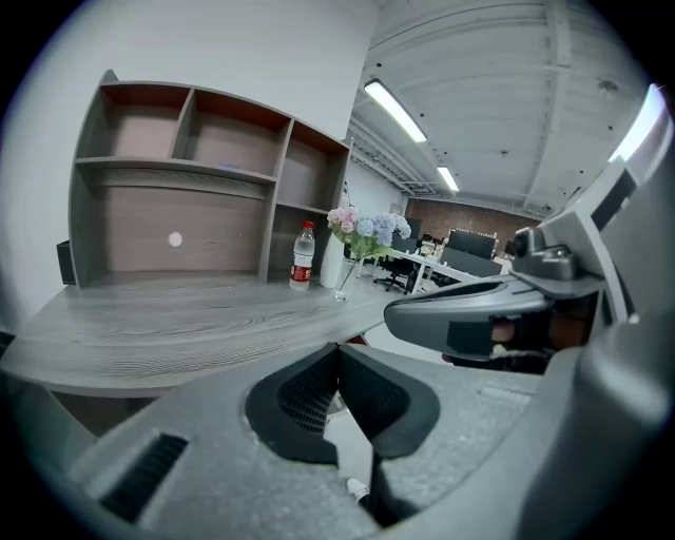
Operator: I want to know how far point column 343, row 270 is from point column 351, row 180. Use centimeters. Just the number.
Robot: 405.7
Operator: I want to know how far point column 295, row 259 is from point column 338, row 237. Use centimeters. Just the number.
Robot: 16.7
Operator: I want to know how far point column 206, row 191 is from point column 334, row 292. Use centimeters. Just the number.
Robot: 54.9
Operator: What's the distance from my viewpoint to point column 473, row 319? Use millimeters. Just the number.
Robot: 60
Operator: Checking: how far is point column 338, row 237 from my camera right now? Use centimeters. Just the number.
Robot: 55.1
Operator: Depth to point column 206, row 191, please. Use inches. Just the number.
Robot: 15.7
